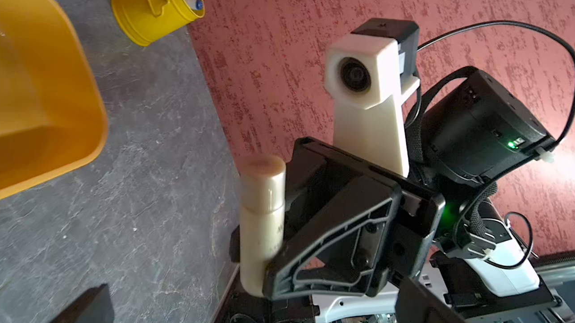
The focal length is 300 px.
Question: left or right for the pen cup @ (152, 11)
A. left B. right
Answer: A

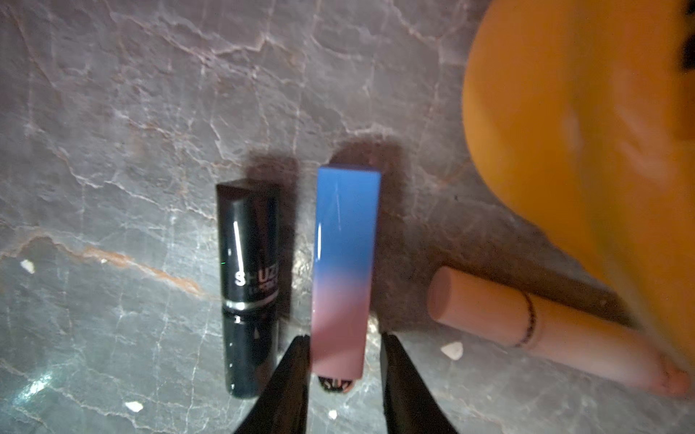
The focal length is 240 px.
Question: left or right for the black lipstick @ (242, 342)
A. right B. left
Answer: B

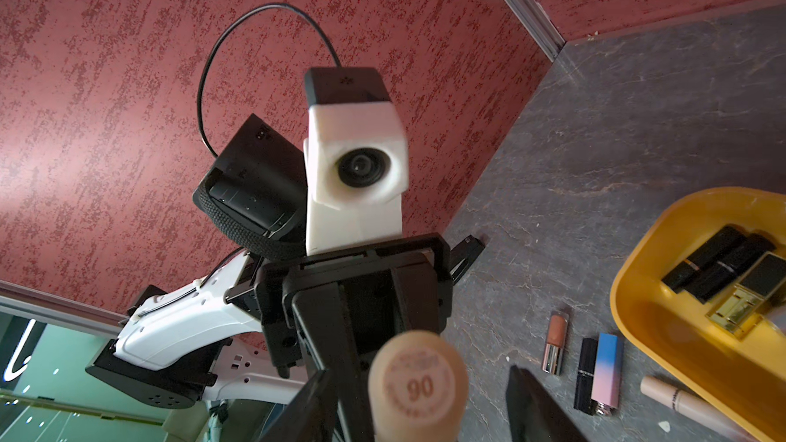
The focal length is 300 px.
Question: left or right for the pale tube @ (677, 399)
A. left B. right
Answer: B

